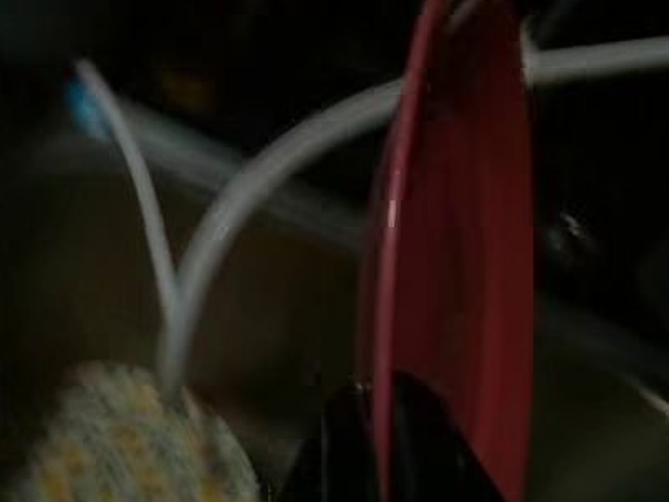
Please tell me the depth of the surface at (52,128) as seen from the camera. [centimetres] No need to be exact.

39 cm

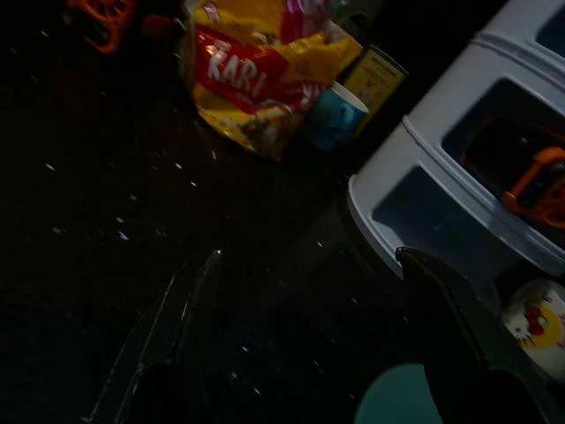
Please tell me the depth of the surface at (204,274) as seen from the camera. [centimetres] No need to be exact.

9 cm

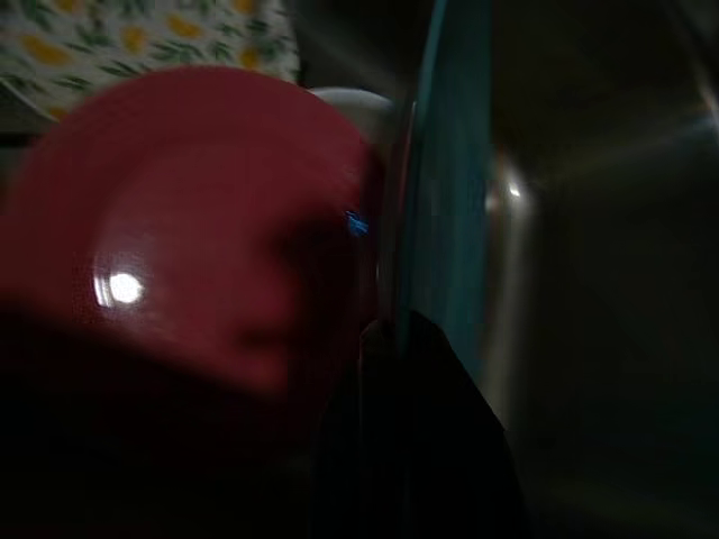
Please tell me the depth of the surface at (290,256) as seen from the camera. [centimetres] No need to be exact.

24 cm

